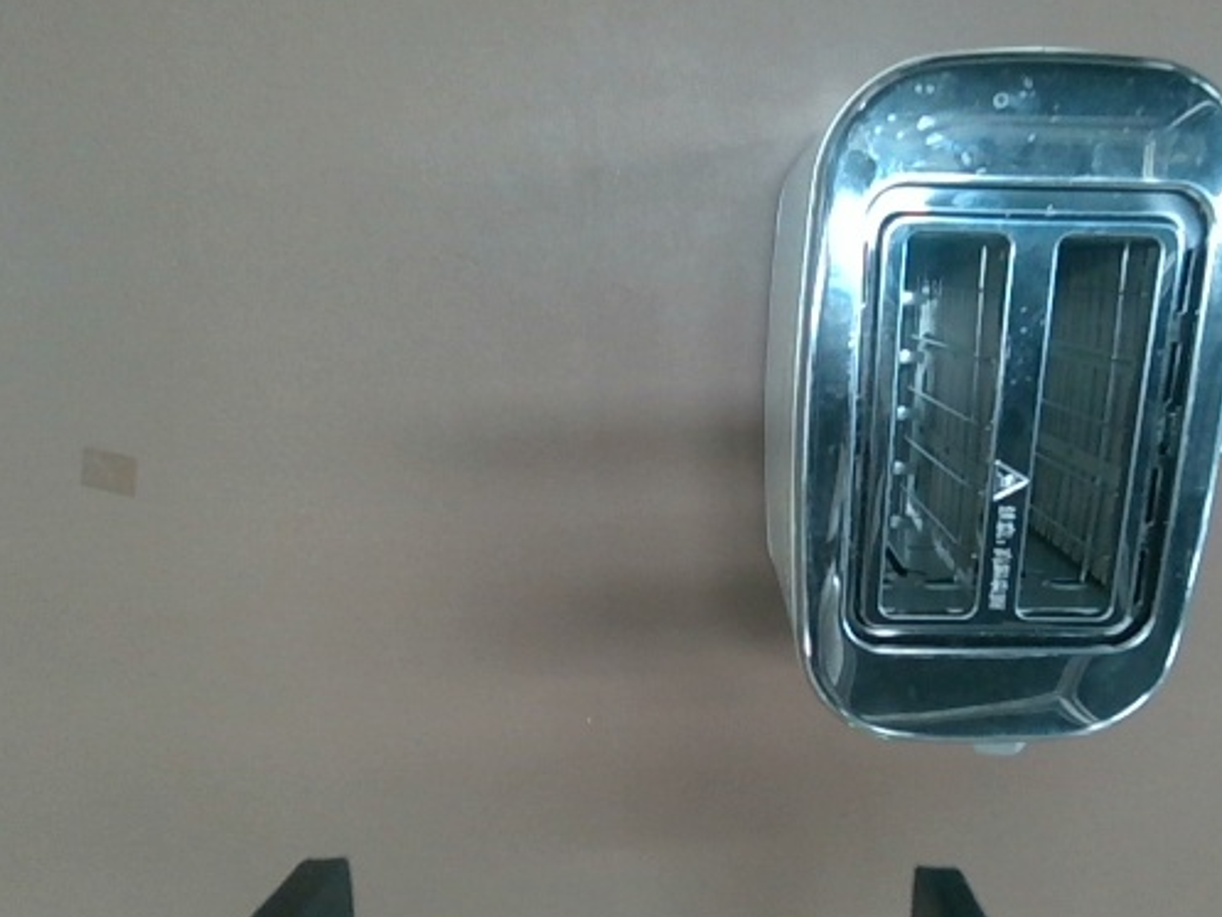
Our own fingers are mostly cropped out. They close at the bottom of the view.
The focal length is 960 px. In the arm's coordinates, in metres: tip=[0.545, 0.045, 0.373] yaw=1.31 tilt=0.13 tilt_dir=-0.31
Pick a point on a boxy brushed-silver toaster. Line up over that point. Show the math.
Boxy brushed-silver toaster: pixel (1011, 237)
Where the gripper would land: (682, 481)
Error right in the picture ~ 0.117 m
Error up in the picture ~ 0.117 m
Picture right, in the arm's axes = (cos(yaw), sin(yaw)) = (cos(1.31), sin(1.31)) = (0.258, 0.966)
Picture up, in the arm's axes = (-sin(yaw), cos(yaw)) = (-0.966, 0.258)
Move = error right * picture right + error up * picture up = 0.117 * (0.258, 0.966) + 0.117 * (-0.966, 0.258) = (-0.083, 0.143) m
Goal = tip + move = (0.545, 0.045) + (-0.083, 0.143) = (0.462, 0.188) m
Distance to move = sqrt((-0.083)**2 + 0.143**2) = 0.165 m
Lined up to begin with (within 0.02 m)? 0.165 >= 0.02, so no
